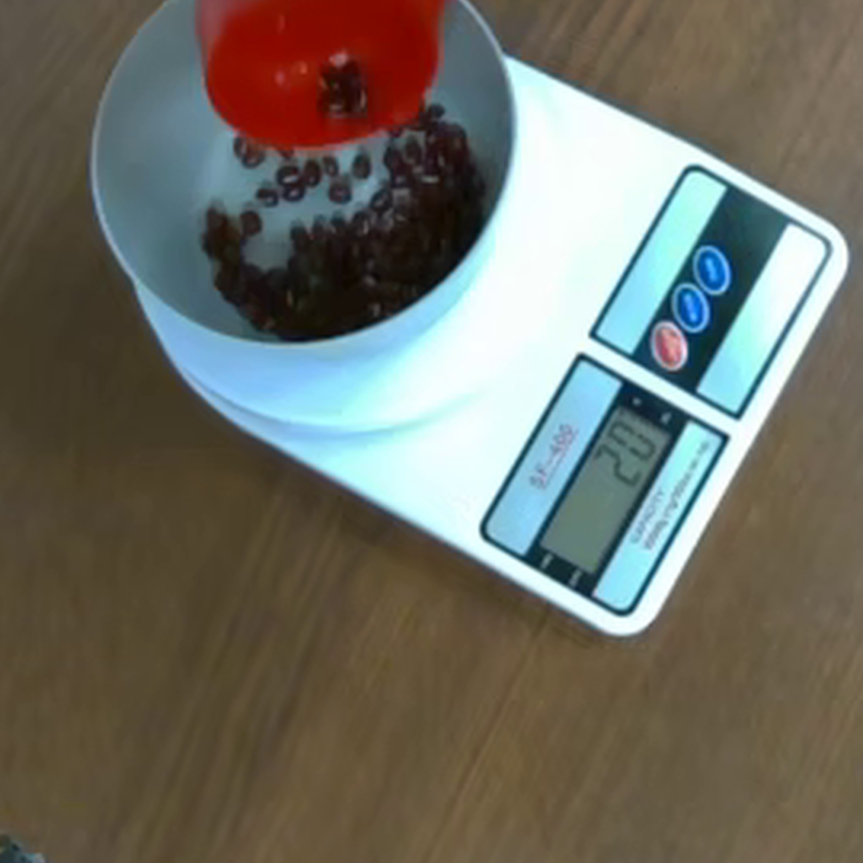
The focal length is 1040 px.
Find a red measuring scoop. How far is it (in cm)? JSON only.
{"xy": [279, 30], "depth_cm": 24.1}
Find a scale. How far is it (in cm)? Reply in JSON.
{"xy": [541, 426], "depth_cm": 33.4}
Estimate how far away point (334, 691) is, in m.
0.350
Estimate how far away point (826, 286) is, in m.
0.340
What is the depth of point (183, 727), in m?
0.352
